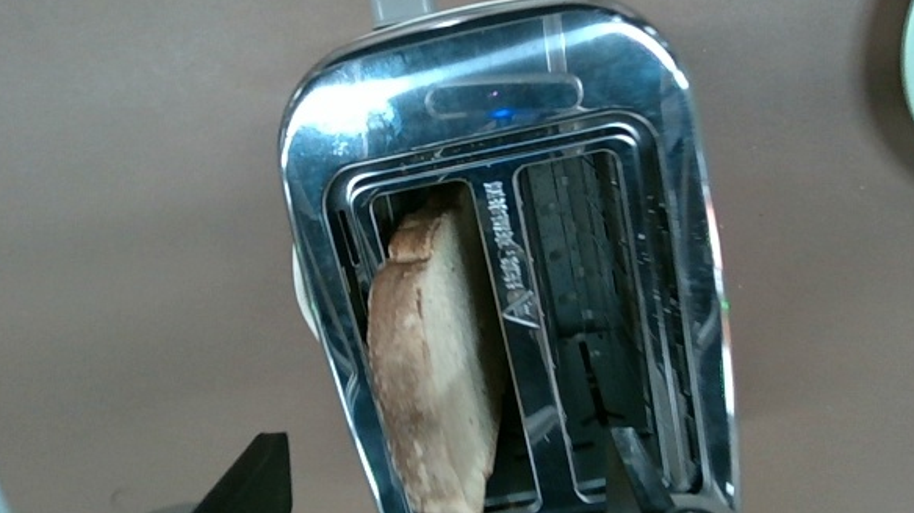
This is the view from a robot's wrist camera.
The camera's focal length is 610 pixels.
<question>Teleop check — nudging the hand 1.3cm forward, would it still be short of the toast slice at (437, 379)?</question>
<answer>Yes.</answer>
